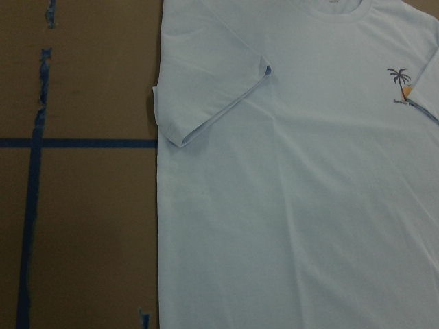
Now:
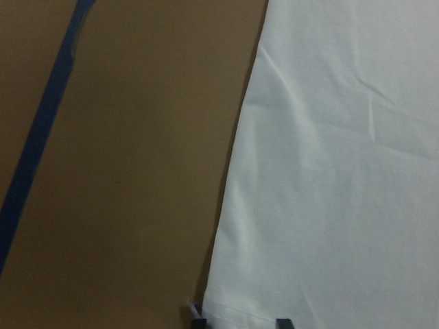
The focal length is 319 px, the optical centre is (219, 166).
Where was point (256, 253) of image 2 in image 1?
out of view
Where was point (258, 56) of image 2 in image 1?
out of view
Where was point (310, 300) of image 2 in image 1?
out of view
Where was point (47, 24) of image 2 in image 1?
out of view
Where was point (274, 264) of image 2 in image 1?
out of view
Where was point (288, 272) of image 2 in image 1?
out of view
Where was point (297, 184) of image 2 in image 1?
out of view
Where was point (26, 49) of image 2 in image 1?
out of view
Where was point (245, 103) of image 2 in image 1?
out of view
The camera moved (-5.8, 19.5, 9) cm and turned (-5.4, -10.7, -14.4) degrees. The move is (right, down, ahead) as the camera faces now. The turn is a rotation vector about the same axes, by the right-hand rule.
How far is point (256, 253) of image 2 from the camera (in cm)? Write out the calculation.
Match in image 1: out of view, so can't triangulate
Depth ≈ 17.7 cm
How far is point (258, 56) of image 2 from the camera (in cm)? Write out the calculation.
Match in image 1: out of view, so can't triangulate
Depth ≈ 20.5 cm
